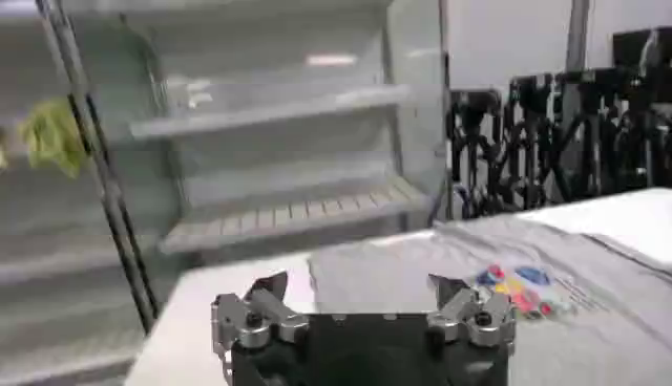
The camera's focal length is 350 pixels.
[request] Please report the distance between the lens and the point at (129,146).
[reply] Around 103.4 cm.
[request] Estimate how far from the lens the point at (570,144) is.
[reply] Roughly 156.1 cm.
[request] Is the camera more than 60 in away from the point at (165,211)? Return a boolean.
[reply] False
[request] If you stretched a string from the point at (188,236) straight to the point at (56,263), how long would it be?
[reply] The distance is about 38.2 cm.
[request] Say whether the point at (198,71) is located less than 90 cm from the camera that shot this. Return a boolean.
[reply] False
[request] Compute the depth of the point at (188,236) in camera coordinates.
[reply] I'd say 112.8 cm.
